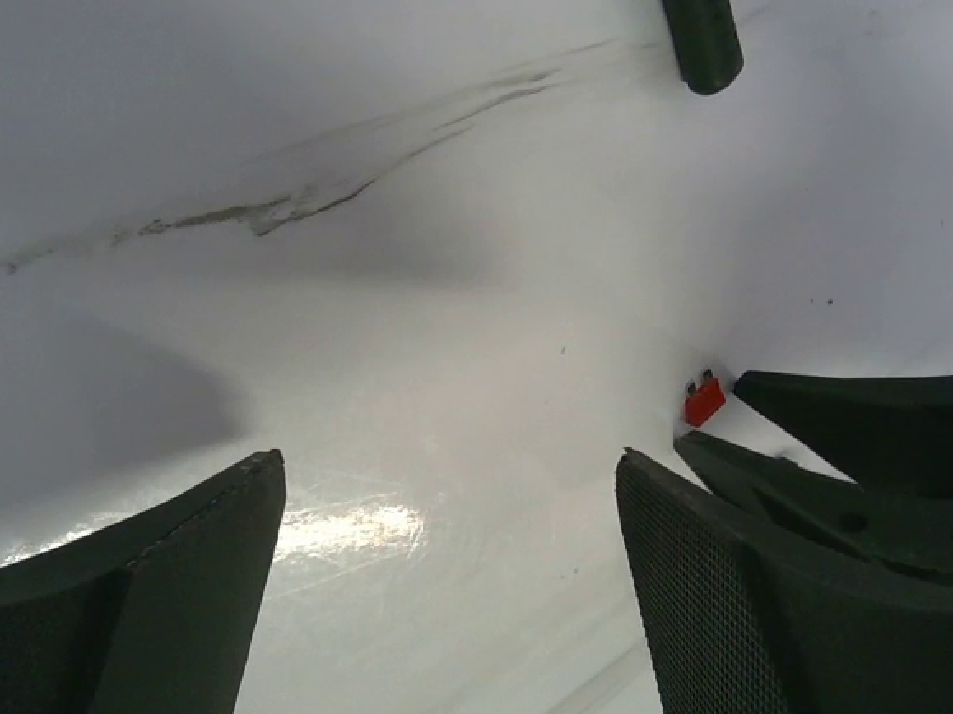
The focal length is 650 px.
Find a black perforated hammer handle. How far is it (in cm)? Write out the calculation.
Position in the image: (700, 15)
Edges: (674, 42), (734, 27)
Span in the image = √((734 − 674)² + (42 − 27)²) = 62 px
Real span ≈ 1.8 cm
Distance from the camera = focal length × real span ÷ span in the image = 650 × 1.8 ÷ 62 = 18.9 cm
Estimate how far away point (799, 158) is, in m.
0.255
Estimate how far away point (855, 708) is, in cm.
6.1
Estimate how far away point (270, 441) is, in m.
0.165
